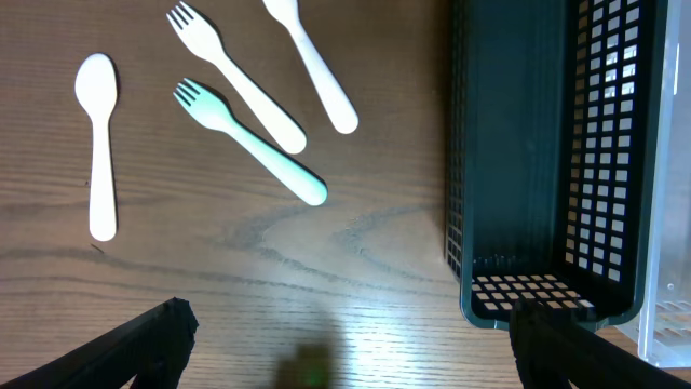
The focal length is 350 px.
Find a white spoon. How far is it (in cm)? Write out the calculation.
Location: (94, 84)
Edge pixels: (92, 55), (111, 238)
Apparent size = √((111 - 92)² + (238 - 55)²) = 184 px
Actual size ≈ 15.8 cm
Depth = focal length × actual size / apparent size = 350 × 15.8 / 184 = 30.1 cm
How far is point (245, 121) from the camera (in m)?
0.304
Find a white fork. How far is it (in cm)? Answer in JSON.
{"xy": [198, 34], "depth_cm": 29.1}
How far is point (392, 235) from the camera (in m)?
0.319
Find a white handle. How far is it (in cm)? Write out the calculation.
Location: (279, 124)
Edge pixels: (215, 61), (302, 149)
Apparent size = √((302 - 215)² + (149 - 61)²) = 124 px
Actual size ≈ 10.5 cm
Depth = focal length × actual size / apparent size = 350 × 10.5 / 124 = 29.6 cm
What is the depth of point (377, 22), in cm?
29.9
